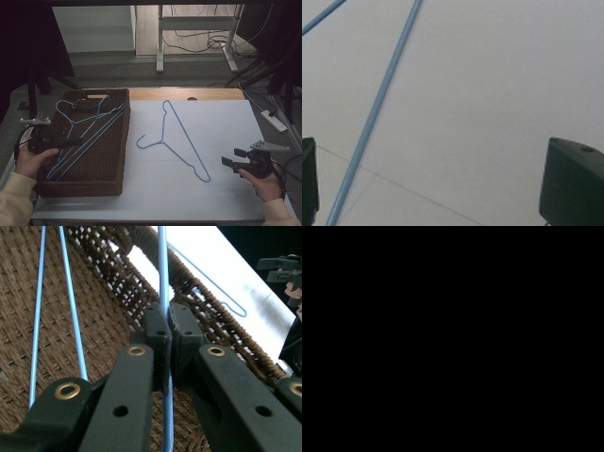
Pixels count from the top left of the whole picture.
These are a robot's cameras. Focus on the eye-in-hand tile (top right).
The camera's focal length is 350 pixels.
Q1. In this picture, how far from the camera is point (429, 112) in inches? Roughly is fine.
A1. Roughly 9 inches.

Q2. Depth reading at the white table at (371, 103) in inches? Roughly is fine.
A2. Roughly 9 inches.

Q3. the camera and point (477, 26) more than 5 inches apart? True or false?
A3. True.

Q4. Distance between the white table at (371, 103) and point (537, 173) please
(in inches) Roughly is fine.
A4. Roughly 4 inches.

